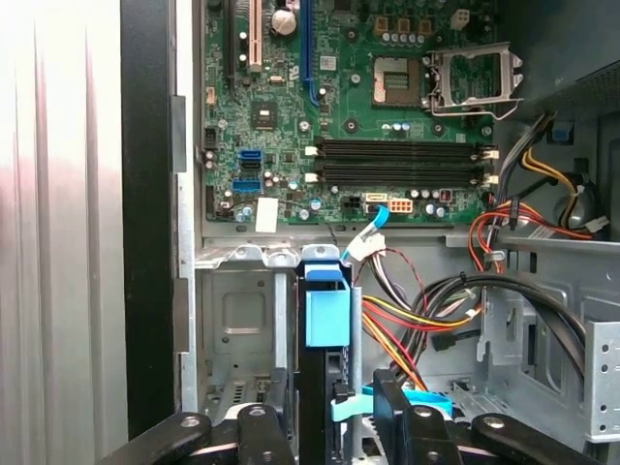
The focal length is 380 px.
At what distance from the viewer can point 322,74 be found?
12.40 inches

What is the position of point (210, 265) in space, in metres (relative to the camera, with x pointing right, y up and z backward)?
(-0.045, -0.013, -0.172)

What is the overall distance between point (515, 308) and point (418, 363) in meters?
0.101

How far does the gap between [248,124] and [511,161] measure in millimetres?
222

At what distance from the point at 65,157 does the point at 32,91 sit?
59 mm

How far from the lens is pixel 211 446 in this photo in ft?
0.323

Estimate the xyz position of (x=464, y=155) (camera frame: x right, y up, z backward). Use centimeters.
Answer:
(13.0, 6.9, -32.2)

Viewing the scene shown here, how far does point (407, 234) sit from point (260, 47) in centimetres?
19.5

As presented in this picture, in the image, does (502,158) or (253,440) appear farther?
(502,158)

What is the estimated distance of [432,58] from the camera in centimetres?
31.8

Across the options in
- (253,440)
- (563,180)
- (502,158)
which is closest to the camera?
(253,440)

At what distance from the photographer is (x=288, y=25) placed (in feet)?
1.000

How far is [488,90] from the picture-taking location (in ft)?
1.063

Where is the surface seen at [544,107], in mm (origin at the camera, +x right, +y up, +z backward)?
(189, 105, -304)

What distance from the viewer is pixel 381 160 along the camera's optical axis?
316mm

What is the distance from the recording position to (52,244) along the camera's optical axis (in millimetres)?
318

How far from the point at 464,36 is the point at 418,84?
0.191 ft

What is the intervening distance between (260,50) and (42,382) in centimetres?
32.8

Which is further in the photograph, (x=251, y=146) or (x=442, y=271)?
(x=442, y=271)

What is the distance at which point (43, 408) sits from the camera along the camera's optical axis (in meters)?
0.322

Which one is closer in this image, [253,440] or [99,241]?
[253,440]

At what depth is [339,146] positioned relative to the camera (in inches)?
12.25

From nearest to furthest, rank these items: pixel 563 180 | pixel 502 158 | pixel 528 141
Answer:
pixel 563 180, pixel 528 141, pixel 502 158
